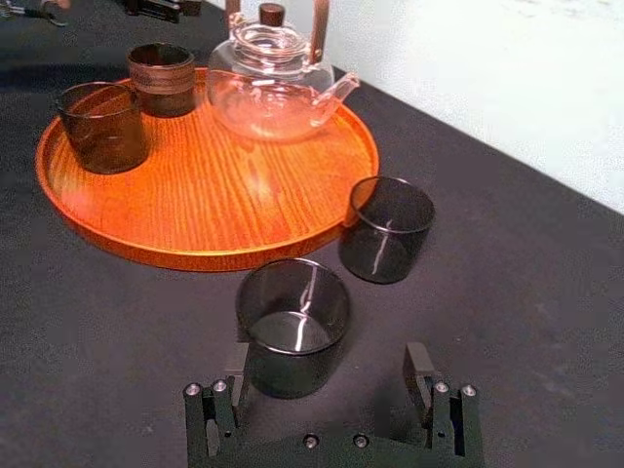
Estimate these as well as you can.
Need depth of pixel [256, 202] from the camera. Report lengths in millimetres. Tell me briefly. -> The distance from the camera to pixel [256, 202] is 352 mm.
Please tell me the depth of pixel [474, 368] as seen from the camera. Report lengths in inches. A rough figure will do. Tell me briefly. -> The camera is separated from pixel [474, 368] by 10 in.
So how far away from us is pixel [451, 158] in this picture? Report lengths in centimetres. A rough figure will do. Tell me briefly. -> Pixel [451, 158] sits 45 cm from the camera.
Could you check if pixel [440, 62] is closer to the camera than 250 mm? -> no
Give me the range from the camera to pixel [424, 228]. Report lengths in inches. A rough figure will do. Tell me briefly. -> The range from the camera to pixel [424, 228] is 10 in.
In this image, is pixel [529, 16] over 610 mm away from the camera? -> no
